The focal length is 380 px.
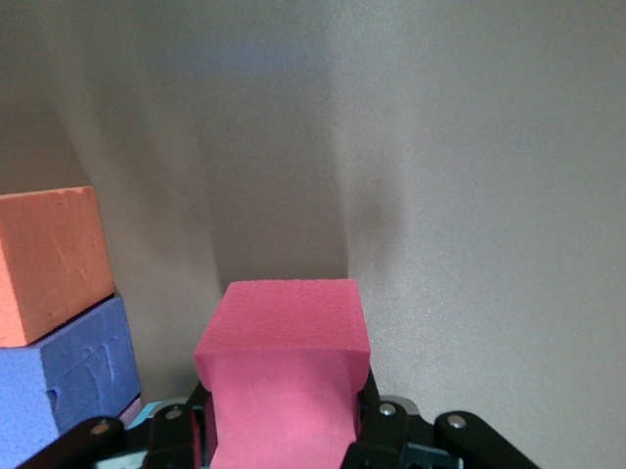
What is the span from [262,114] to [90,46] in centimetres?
9.3

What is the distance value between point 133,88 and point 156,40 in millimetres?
26

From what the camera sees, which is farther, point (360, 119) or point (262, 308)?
point (360, 119)

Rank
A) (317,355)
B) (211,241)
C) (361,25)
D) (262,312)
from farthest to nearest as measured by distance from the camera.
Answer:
(211,241)
(361,25)
(262,312)
(317,355)

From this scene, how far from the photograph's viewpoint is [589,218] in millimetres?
183

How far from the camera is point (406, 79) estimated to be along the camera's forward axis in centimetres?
17.8

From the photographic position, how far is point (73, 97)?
0.192 metres

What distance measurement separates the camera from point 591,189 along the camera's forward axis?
0.181 meters

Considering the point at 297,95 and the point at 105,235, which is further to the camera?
the point at 105,235

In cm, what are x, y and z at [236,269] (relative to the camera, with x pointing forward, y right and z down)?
(20.2, -4.2, 1.8)

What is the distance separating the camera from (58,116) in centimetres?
19.4

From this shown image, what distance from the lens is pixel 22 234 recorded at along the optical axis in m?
0.151

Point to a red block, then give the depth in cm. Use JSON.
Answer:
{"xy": [284, 372], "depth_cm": 12.1}

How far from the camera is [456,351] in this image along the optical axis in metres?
0.202

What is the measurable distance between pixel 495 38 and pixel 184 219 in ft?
0.572

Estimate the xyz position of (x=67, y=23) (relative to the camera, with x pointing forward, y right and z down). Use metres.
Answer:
(0.185, -0.122, -0.105)

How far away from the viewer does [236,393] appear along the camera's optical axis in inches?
4.85

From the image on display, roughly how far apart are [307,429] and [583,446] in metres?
0.177
